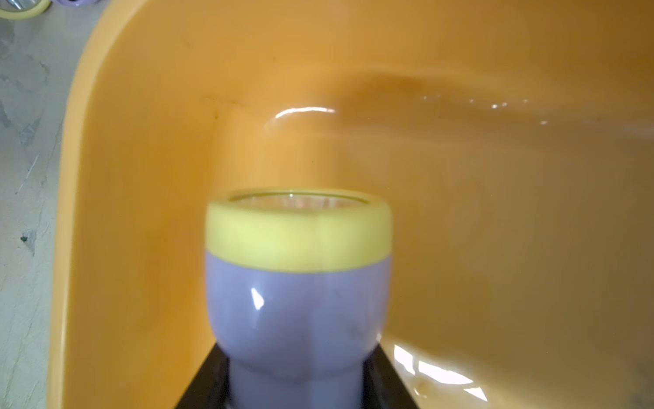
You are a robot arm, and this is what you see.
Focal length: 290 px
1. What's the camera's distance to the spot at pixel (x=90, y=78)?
~7.3 cm
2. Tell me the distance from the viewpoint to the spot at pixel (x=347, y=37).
~8.1 cm
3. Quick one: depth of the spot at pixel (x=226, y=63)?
~9.3 cm
